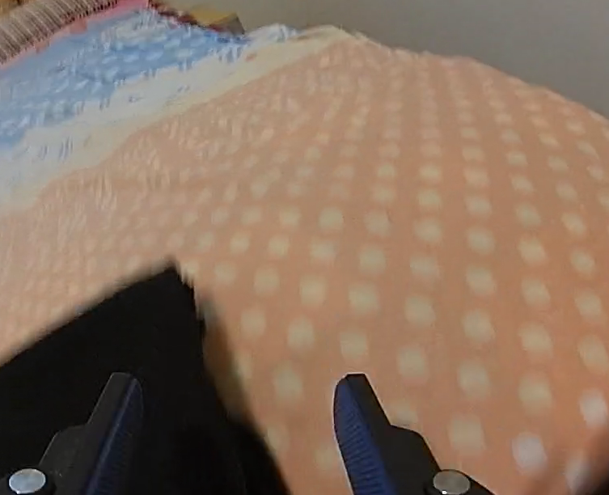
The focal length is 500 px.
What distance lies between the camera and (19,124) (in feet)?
2.15

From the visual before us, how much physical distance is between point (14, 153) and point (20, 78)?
516 millimetres

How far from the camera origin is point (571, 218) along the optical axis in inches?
7.40

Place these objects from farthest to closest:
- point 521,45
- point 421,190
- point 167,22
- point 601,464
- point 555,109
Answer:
point 521,45, point 167,22, point 555,109, point 421,190, point 601,464

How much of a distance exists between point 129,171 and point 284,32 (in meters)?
0.29

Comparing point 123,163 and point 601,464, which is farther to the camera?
point 123,163

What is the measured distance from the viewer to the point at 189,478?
0.433 feet

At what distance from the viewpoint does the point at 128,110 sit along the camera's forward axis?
1.652ft

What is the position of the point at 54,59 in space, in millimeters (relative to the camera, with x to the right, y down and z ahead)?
(-544, -426, 954)

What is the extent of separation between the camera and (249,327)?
18.9 cm

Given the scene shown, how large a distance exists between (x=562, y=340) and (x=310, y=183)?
14.2 cm

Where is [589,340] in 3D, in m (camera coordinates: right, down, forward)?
(0.099, 0.031, 0.149)

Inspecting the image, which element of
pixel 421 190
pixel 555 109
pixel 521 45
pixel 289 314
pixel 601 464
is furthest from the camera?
pixel 521 45

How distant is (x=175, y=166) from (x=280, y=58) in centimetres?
20.3

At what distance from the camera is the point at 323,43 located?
48.1cm

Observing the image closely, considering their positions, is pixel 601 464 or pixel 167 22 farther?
pixel 167 22

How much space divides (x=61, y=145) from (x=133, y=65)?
237 millimetres

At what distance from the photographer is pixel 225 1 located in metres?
1.84

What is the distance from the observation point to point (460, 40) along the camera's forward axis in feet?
4.16

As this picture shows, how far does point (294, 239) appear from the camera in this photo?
0.22 m

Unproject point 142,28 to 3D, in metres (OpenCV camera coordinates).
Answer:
(-0.322, -0.457, 0.923)

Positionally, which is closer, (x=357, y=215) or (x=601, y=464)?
(x=601, y=464)

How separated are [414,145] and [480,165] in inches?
1.58
